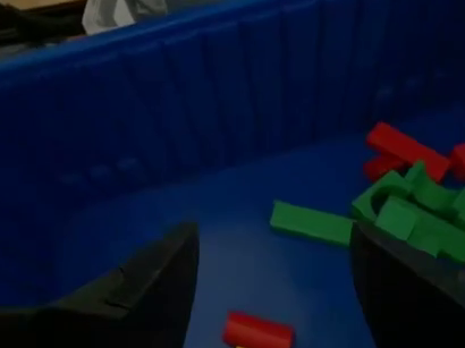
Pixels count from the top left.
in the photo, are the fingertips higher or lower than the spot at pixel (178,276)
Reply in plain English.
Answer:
The fingertips are higher in the photo.
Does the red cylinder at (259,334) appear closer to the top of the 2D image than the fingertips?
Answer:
No.
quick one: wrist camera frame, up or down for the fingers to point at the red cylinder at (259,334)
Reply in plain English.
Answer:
Head down to aim at the red cylinder at (259,334).
